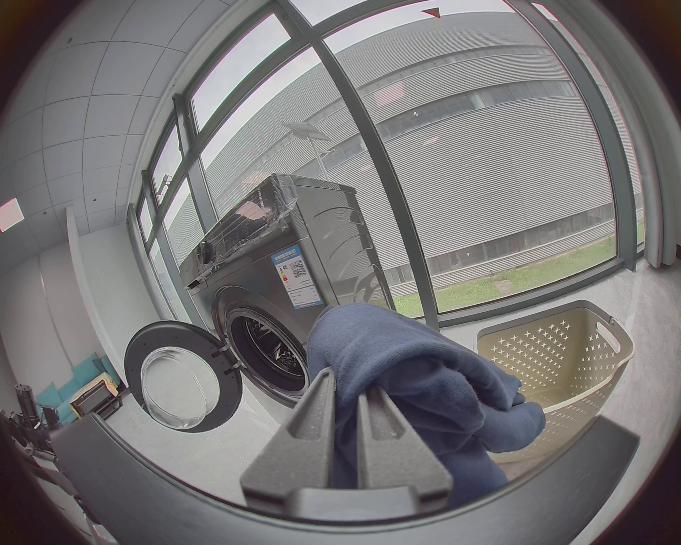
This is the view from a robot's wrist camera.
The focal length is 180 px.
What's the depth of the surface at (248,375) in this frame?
about 59.0 centimeters

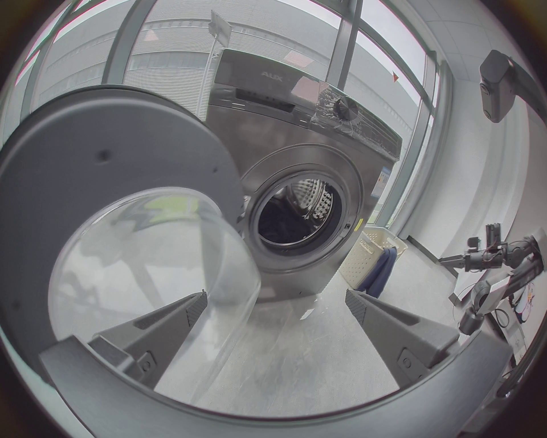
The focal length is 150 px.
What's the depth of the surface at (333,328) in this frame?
about 58.8 centimeters

